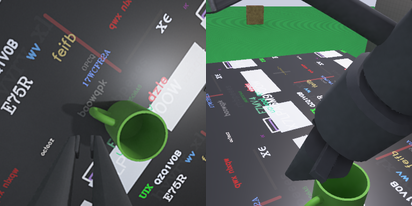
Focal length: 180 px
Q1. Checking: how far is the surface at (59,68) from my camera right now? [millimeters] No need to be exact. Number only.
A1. 268

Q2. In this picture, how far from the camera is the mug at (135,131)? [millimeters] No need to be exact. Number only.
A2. 308

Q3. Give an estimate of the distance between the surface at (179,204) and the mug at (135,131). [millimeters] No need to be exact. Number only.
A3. 191

